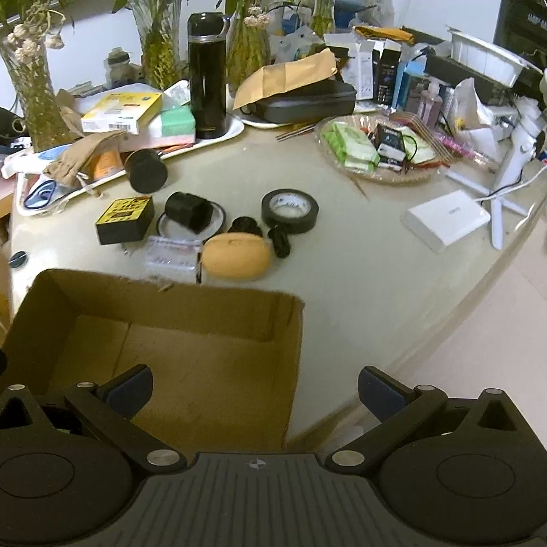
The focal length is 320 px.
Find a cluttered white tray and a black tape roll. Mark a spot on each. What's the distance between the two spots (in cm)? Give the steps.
Cluttered white tray: at (236, 126), depth ≈ 54.2 cm
Black tape roll: at (292, 209), depth ≈ 41.0 cm
Gap across the image ≈ 22.3 cm
Depth gap = 54.2 - 41.0 = 13.2 cm
Distance = √(gap across the image² + depth gap²) = √(22.3² + 13.2²) = 25.9 cm
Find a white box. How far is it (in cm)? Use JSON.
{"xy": [442, 221], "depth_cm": 37.9}
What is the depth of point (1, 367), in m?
0.14
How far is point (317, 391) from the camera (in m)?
0.27
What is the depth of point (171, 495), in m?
0.04
